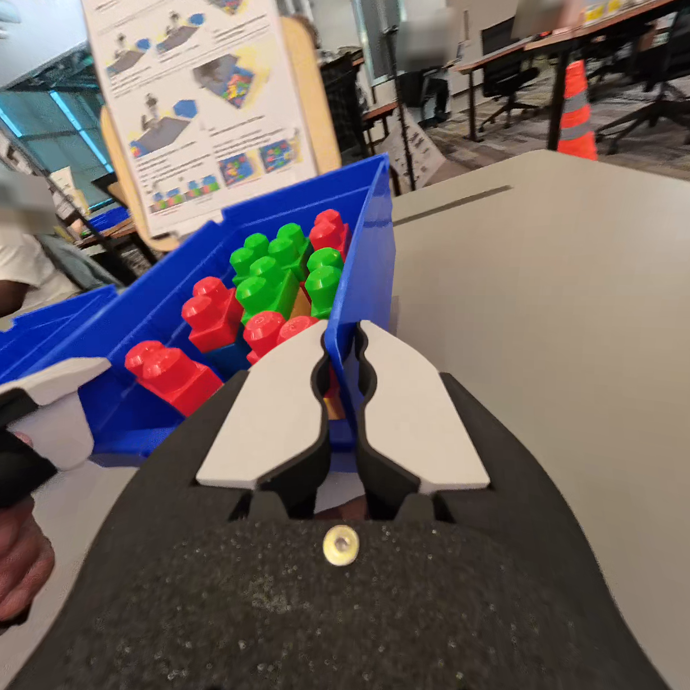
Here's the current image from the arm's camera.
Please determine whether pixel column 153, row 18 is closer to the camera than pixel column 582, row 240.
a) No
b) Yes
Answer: a
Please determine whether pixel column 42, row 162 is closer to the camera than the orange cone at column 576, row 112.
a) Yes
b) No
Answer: b
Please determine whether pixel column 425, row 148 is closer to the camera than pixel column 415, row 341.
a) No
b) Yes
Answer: a
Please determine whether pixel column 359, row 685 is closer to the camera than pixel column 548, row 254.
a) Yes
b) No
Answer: a
